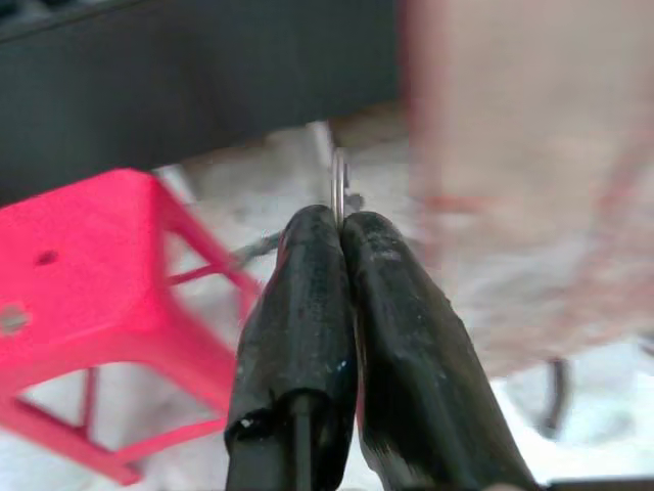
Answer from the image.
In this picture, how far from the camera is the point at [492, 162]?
Approx. 22.2 centimeters.
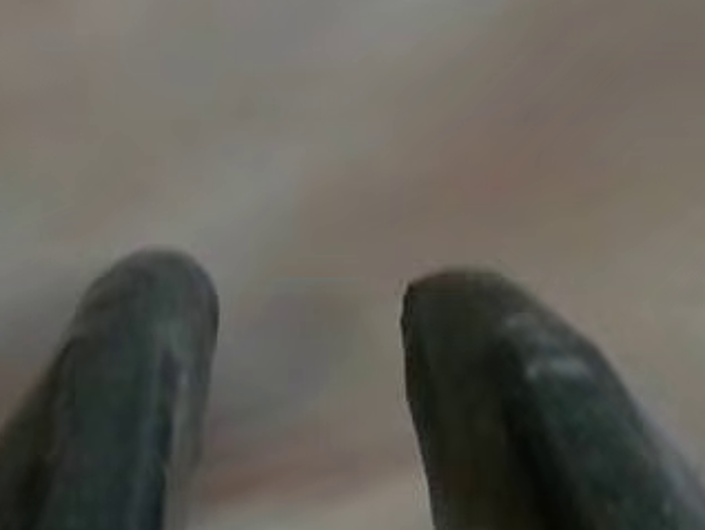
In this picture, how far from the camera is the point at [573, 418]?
Approx. 6.7 centimeters.
